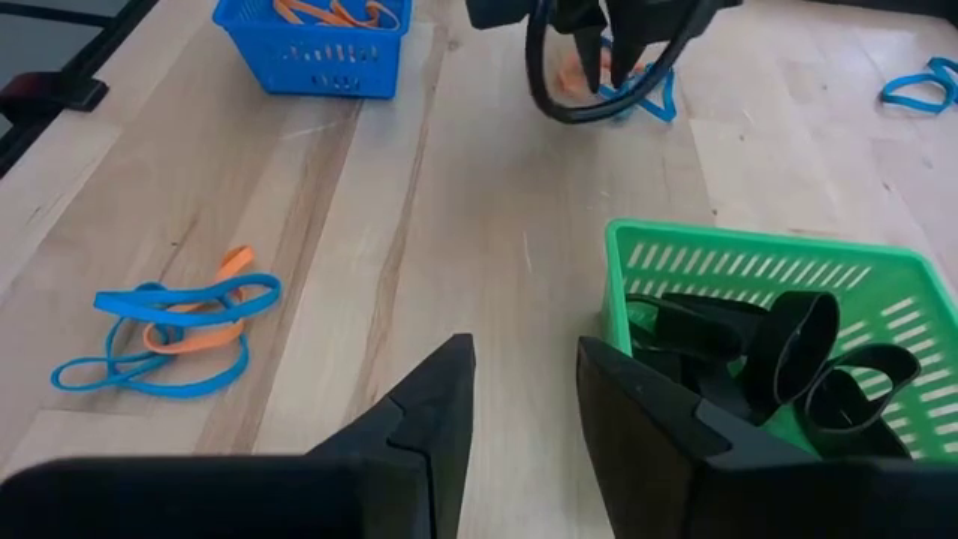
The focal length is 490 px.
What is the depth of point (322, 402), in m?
0.217
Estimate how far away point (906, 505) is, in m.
0.036
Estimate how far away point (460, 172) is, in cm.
30.4
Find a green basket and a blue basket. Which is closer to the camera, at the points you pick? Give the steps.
Green basket: at (716, 262), depth ≈ 23.0 cm
Blue basket: at (307, 59), depth ≈ 30.0 cm
Comparison: 23.0 < 30.0
Answer: green basket
